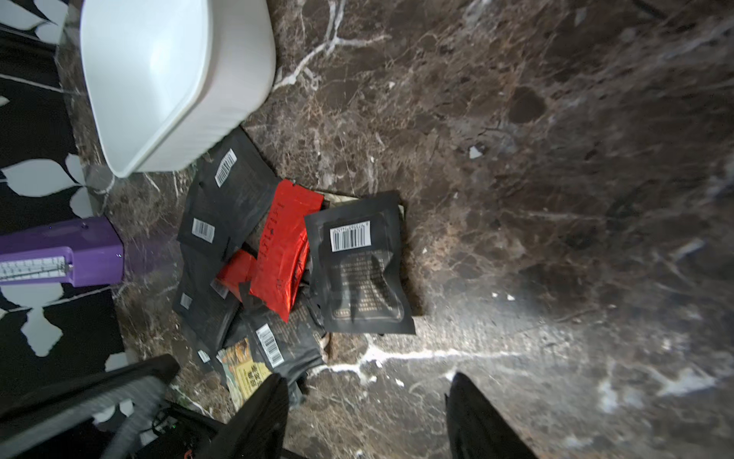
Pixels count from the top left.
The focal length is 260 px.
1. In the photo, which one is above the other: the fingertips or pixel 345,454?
The fingertips appear above pixel 345,454 in the photo.
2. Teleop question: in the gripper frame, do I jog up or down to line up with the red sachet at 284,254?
To aim directly at the red sachet at 284,254, the end effector must shift, in its own frame, down.
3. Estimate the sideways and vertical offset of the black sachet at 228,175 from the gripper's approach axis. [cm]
The alignment correction needed for the black sachet at 228,175 in gripper coordinates is 13.5 cm left and 2.4 cm up.
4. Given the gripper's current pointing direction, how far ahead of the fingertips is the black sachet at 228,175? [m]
0.189 m.
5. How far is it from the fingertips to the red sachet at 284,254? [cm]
It's 14.3 cm.
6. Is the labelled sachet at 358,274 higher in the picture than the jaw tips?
Yes.
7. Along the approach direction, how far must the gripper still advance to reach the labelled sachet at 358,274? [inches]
3.6 in in the pointing direction.
